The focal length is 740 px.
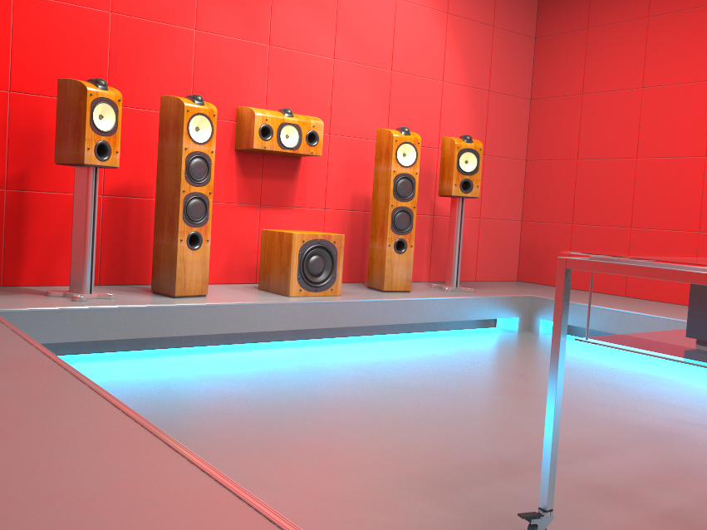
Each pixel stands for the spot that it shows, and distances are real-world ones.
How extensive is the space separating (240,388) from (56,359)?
0.95 meters

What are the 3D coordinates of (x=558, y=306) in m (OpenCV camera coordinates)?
(0.48, 0.10, 1.74)

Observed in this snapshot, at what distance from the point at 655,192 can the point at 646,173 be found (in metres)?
0.15

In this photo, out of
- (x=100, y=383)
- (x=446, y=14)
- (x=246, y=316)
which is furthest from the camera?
(x=446, y=14)

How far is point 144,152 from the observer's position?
414 cm

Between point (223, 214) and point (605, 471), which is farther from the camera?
point (223, 214)

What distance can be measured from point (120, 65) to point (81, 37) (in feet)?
0.80

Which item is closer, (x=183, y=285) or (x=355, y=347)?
(x=183, y=285)

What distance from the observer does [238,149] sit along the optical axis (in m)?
4.49

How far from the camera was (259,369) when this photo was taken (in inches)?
133

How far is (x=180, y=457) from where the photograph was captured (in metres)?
1.45

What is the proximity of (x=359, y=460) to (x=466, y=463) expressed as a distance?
13.1 inches

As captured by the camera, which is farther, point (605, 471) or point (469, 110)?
point (469, 110)

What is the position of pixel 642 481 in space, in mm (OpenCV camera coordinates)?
(863, 646, 2242)

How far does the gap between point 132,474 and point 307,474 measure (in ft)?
2.74

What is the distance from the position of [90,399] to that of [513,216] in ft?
15.6

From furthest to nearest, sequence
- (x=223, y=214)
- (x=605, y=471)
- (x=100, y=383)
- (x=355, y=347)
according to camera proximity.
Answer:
(x=223, y=214)
(x=355, y=347)
(x=100, y=383)
(x=605, y=471)

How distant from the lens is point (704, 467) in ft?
7.93

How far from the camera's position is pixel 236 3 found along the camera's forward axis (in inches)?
173

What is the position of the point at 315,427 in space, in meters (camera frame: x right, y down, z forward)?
(-0.13, 0.56, 2.55)

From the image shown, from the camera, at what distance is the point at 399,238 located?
466 centimetres

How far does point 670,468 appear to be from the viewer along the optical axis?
239cm

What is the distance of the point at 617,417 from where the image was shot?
297 centimetres
